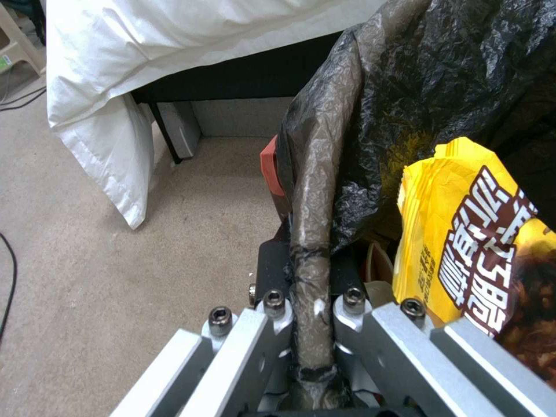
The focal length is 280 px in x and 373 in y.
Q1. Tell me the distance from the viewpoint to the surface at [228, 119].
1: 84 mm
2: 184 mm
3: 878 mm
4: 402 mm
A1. 3

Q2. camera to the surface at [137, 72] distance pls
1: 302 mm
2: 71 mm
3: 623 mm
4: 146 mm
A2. 3

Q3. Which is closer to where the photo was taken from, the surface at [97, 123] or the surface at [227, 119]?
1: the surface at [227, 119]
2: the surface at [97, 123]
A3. 2

